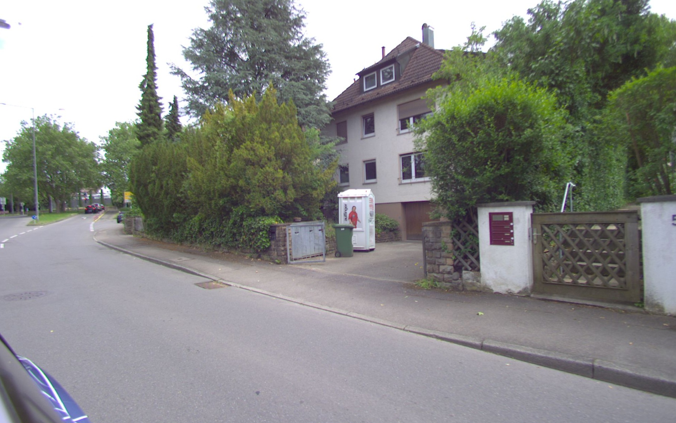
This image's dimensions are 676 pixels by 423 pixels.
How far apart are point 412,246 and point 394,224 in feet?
5.19

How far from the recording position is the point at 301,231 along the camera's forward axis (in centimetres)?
1127

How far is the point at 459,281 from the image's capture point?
608 centimetres

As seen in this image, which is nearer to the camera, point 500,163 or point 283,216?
point 500,163

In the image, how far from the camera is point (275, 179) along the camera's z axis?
10350mm

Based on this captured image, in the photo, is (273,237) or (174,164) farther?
(174,164)

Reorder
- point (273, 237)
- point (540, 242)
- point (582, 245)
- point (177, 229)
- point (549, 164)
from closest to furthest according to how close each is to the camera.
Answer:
point (582, 245), point (540, 242), point (549, 164), point (273, 237), point (177, 229)

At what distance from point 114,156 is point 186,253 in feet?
244

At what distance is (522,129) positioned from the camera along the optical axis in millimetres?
5254

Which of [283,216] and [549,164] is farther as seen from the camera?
[283,216]

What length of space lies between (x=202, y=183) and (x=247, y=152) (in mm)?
2501

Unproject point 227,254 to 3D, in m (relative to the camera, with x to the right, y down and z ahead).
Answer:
(-3.52, 1.34, 11.26)

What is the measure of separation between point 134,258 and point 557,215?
1437cm

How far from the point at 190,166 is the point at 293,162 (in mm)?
5505

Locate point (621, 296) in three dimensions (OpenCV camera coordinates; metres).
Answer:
(4.18, 1.22, 5.32)

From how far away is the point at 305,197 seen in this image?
1144cm

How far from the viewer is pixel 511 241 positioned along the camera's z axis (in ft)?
17.7

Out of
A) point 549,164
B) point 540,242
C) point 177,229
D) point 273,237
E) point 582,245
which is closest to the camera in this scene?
point 582,245

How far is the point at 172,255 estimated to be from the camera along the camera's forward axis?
1453 cm

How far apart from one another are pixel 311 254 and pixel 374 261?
286cm

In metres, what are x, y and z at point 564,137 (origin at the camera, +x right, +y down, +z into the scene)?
(3.23, -1.02, 5.13)

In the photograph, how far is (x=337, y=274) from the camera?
9.93 meters

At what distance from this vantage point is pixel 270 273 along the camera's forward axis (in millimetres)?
9816
